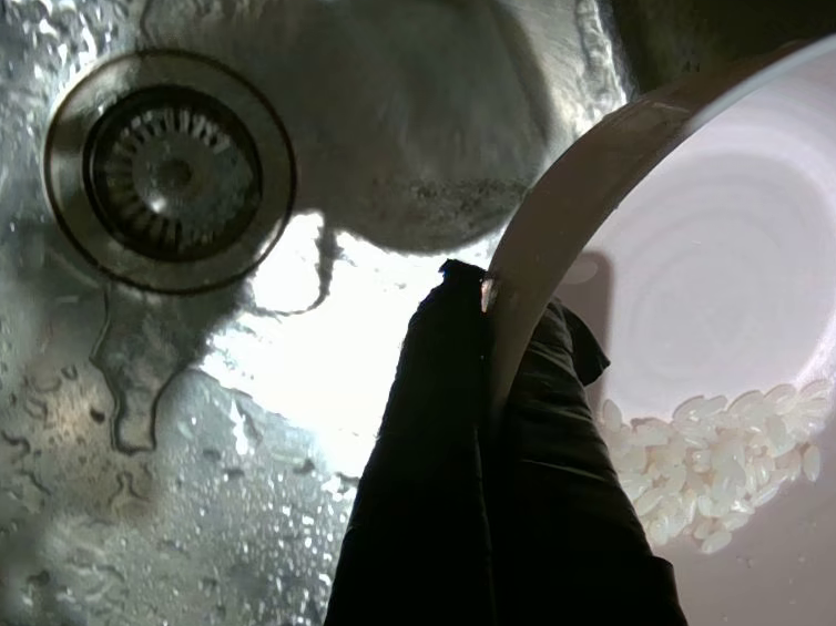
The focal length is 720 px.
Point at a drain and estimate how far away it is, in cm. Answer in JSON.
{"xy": [169, 162], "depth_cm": 35.5}
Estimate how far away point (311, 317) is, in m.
0.387
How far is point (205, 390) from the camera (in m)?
0.387
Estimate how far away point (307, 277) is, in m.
0.382
